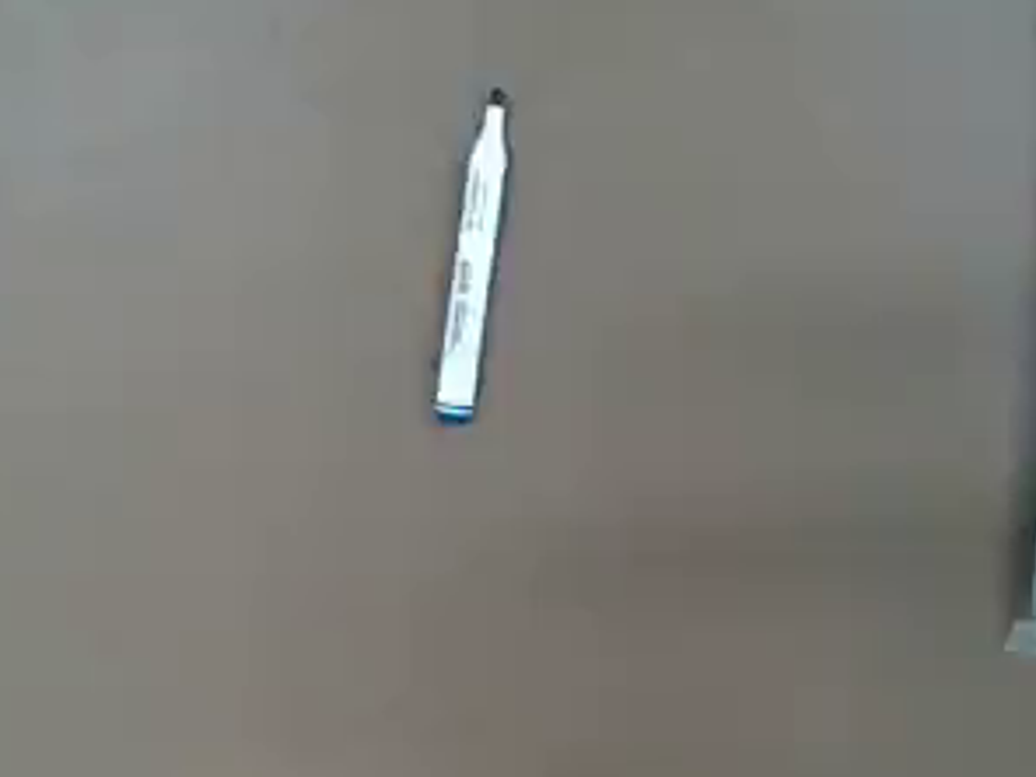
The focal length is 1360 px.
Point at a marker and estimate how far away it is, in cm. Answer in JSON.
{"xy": [491, 148], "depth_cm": 55.7}
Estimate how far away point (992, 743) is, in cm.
61.0
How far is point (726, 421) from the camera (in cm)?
58.3
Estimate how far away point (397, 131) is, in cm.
56.1
